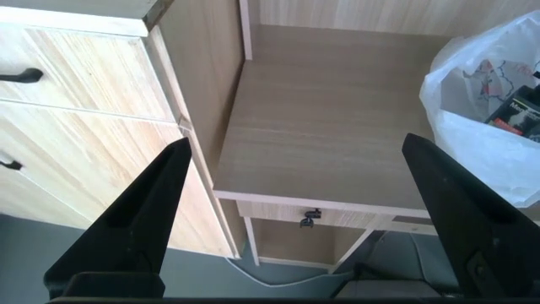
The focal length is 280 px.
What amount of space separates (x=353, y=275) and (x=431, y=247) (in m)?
0.337

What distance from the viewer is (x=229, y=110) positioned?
0.588m

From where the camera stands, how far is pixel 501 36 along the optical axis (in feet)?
1.713

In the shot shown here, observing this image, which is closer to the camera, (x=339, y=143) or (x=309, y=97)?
(x=339, y=143)

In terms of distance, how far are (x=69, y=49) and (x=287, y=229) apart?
0.855m

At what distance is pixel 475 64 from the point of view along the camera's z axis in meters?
0.574

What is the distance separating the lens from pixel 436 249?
1.101 m

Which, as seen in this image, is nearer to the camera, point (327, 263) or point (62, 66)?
point (62, 66)

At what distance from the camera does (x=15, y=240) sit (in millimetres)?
1142

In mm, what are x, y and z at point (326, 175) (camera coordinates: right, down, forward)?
(88, 28, 465)

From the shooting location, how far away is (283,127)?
0.520 m

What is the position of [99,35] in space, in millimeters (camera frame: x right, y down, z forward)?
(-172, -122, 276)

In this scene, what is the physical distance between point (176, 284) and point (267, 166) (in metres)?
0.784

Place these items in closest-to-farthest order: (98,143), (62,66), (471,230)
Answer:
1. (471,230)
2. (62,66)
3. (98,143)

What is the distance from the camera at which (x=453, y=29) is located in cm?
67.1

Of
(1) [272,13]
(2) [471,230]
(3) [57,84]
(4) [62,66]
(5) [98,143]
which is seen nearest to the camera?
(2) [471,230]

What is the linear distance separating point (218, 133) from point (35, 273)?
1073mm

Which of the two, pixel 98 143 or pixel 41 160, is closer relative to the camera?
pixel 98 143

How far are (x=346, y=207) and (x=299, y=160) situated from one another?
10.8 cm

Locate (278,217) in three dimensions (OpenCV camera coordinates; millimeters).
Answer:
(11, 115, 552)

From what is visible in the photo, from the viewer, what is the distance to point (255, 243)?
800mm

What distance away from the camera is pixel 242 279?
1.035m

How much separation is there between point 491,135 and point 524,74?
0.816ft
